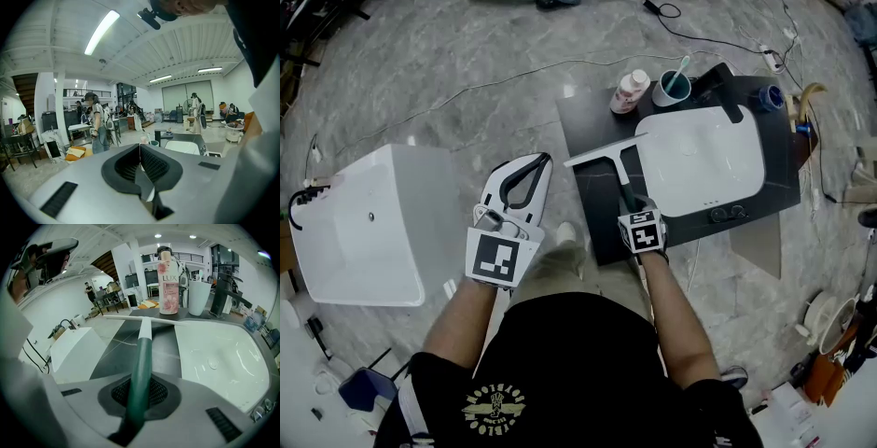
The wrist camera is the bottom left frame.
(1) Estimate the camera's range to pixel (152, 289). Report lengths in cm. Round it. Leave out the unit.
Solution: 215
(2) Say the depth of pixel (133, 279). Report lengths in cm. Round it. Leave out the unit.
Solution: 210
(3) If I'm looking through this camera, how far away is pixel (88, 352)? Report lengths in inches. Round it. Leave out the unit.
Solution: 31
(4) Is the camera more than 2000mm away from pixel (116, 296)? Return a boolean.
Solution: True
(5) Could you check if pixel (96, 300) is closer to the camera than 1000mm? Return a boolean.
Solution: False
